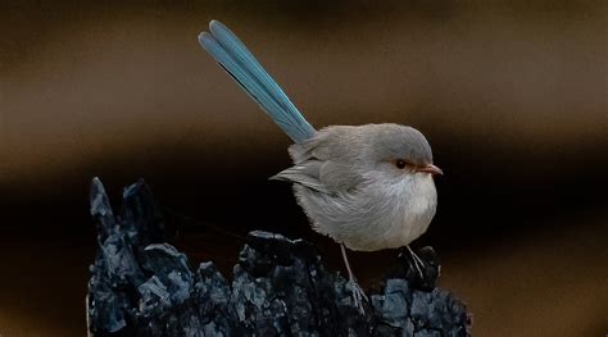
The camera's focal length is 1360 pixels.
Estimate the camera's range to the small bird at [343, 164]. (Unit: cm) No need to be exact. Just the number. 49
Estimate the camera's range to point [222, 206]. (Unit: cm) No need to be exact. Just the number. 53
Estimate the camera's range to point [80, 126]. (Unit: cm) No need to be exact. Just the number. 52
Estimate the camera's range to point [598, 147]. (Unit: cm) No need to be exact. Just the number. 54
